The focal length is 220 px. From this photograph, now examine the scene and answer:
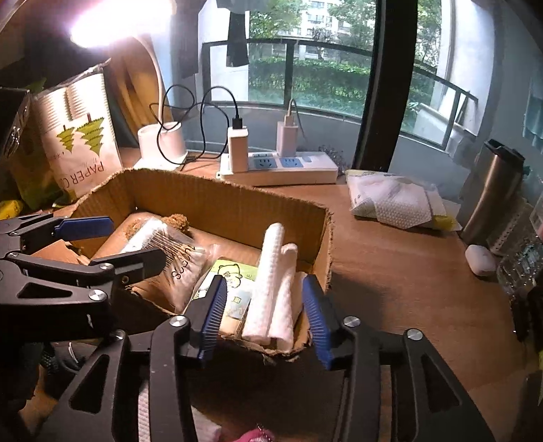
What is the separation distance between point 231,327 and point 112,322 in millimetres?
88

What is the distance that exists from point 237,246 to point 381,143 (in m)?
0.349

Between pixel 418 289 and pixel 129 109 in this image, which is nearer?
pixel 418 289

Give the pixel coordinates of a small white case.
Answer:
(479, 260)

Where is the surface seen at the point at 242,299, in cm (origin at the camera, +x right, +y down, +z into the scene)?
(-2.1, 5.9, 15.5)

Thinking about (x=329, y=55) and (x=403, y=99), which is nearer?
(x=403, y=99)

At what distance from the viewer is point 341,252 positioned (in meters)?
0.238

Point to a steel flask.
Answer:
[489, 193]

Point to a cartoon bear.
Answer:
(231, 285)

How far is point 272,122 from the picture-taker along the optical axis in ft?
1.575

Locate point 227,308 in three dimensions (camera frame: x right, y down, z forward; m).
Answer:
(-0.032, 0.064, 0.148)

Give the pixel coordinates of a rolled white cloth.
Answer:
[275,288]

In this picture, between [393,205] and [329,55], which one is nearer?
[393,205]

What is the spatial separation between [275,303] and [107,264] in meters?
0.109

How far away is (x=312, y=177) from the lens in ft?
1.104

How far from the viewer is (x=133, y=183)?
0.800 feet

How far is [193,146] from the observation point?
1.397 feet

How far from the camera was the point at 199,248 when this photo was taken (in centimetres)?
18.9

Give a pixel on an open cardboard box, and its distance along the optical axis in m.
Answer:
[231, 203], 0.215 m

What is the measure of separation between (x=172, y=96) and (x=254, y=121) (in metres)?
0.205

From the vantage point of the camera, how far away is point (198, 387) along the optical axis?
0.125 metres

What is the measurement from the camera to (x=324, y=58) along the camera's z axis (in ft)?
1.171
